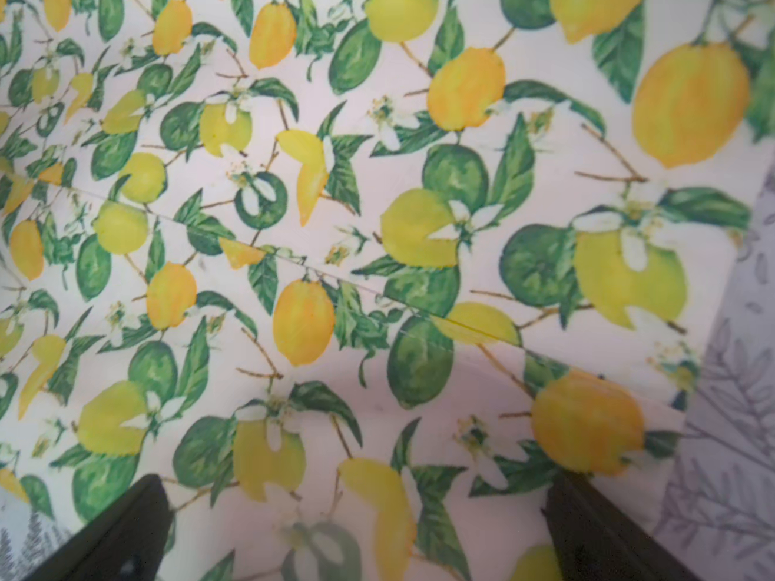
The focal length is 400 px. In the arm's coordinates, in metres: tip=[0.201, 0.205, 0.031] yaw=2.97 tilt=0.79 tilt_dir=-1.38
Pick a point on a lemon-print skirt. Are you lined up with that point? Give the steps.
Lemon-print skirt: at (321, 233)
Where the gripper would land if it went straight down: (383, 484)
Offset right in the image ~ -0.021 m
Offset up in the image ~ 0.072 m
Image right, in the arm's axes = (cos(yaw), sin(yaw)) = (cos(2.97), sin(2.97)) = (-0.985, 0.171)
Image up, in the arm's axes = (-sin(yaw), cos(yaw)) = (-0.171, -0.985)
Move = offset right * image right + offset up * image up = -0.021 * (-0.985, 0.171) + 0.072 * (-0.171, -0.985) = (0.008, -0.075) m
Target = tip + move = (0.201, 0.205) + (0.008, -0.075) = (0.209, 0.130) m
Length of the move = sqrt(0.008**2 + (-0.075)**2) = 0.075 m
Lined up (within 0.02 m)? 0.075 >= 0.02, so no
